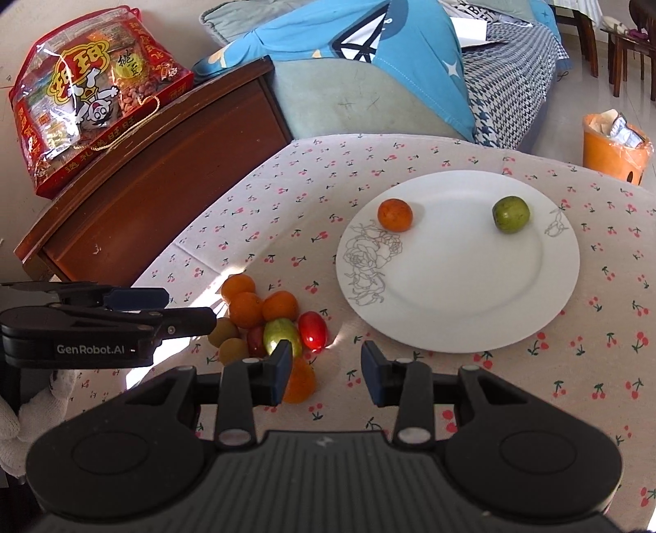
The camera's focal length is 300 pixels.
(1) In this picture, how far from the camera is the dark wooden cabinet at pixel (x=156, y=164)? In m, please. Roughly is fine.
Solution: Estimated at 0.37 m.
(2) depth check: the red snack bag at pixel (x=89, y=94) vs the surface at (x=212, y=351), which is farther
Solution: The red snack bag at pixel (x=89, y=94), by depth.
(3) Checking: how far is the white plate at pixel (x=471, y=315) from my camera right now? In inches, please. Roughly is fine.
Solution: Close to 7 in.
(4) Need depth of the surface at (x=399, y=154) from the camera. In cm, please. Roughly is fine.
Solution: It's about 37 cm away.
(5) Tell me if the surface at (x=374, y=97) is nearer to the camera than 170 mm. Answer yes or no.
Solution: No
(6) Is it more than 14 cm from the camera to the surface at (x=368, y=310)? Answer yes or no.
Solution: Yes
